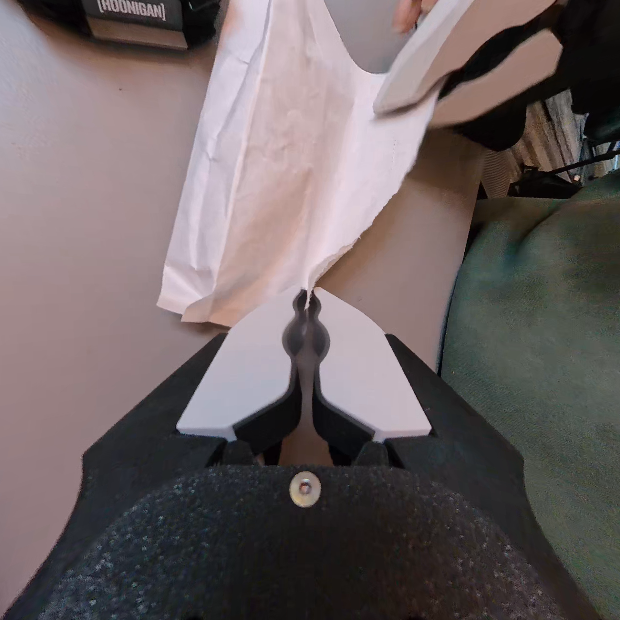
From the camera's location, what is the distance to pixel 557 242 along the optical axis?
8.16 inches

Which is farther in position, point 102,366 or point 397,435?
point 102,366

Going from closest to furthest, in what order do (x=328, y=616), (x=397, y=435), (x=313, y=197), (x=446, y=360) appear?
(x=328, y=616)
(x=397, y=435)
(x=313, y=197)
(x=446, y=360)

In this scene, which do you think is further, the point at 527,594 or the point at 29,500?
the point at 29,500

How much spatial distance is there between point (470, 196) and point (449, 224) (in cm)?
5.1

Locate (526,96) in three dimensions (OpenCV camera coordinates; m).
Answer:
(0.123, -0.121, 0.148)

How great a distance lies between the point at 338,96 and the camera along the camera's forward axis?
0.143m

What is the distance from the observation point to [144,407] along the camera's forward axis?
6.7 cm

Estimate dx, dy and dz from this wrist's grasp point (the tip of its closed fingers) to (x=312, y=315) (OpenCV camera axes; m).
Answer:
(0.002, 0.012, -0.027)

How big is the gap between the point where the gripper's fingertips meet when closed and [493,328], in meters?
0.161

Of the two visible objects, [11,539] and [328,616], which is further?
[11,539]

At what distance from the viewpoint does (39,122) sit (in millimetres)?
86

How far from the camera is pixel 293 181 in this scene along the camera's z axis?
0.128m

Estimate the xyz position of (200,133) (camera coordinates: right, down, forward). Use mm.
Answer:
(-47, -75, 110)

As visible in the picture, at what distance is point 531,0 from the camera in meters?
0.110

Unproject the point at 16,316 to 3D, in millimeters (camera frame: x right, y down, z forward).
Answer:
(-96, 2, 85)

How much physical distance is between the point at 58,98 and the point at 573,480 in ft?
1.021

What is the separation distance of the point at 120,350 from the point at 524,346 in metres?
0.249

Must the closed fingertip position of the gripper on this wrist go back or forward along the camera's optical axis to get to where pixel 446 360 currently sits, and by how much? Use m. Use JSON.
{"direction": "forward", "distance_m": 0.075}

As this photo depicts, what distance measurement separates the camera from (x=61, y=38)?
0.089 m

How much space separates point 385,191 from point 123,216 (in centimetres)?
12.5

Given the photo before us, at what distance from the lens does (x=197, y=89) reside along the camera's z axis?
0.372ft

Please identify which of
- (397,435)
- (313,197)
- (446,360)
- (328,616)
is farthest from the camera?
(446,360)

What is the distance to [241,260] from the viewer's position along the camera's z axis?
11.4cm

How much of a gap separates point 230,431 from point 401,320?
0.545 feet

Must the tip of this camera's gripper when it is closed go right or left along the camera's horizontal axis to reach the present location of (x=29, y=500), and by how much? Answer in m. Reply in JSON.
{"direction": "left", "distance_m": 0.093}

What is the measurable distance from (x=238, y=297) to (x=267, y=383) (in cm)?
5.5
